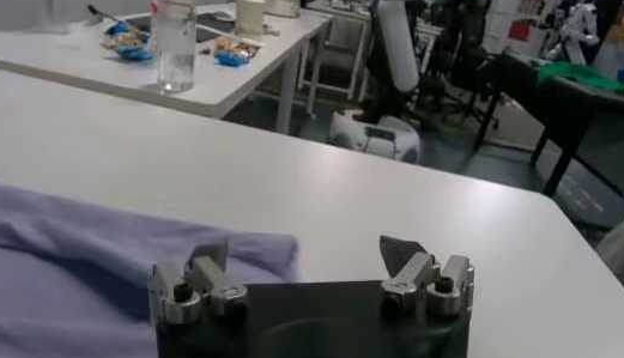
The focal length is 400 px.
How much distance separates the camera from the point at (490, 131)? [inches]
Roughly 140.4 in.

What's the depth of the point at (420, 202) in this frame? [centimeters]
I'd say 54.0 cm.

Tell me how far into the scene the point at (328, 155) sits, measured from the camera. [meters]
The point at (328, 155) sits about 0.629 m away.

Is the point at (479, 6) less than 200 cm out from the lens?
no

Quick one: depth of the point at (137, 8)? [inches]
I'd say 98.2 in.

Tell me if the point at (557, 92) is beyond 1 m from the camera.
yes

